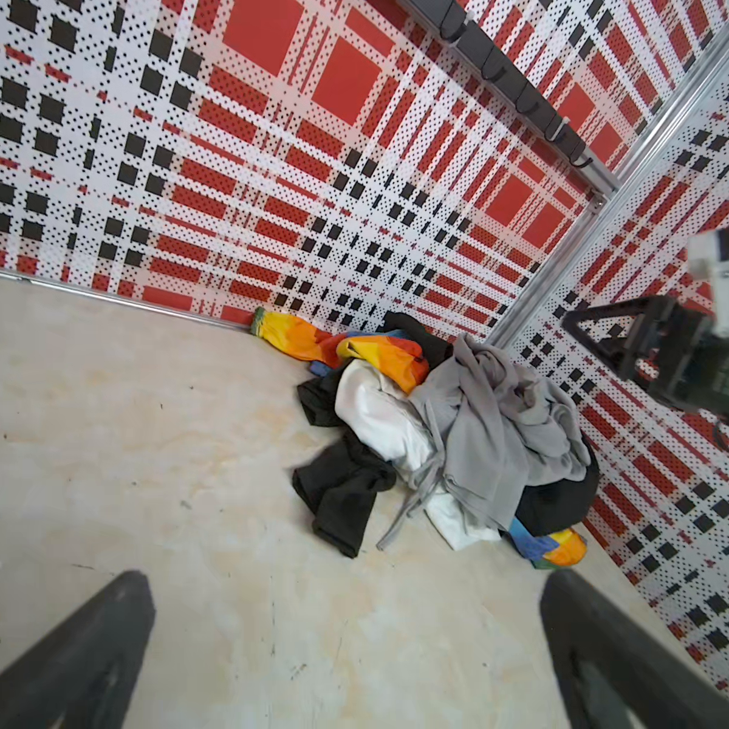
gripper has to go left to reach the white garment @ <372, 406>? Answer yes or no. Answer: no
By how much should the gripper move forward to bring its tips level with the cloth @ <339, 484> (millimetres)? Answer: 286 mm
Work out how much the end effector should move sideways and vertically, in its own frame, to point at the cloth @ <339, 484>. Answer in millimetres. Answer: 1 mm left and 228 mm down
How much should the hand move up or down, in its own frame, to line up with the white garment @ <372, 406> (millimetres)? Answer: 183 mm down
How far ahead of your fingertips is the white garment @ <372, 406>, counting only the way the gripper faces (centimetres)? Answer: 36.5 cm
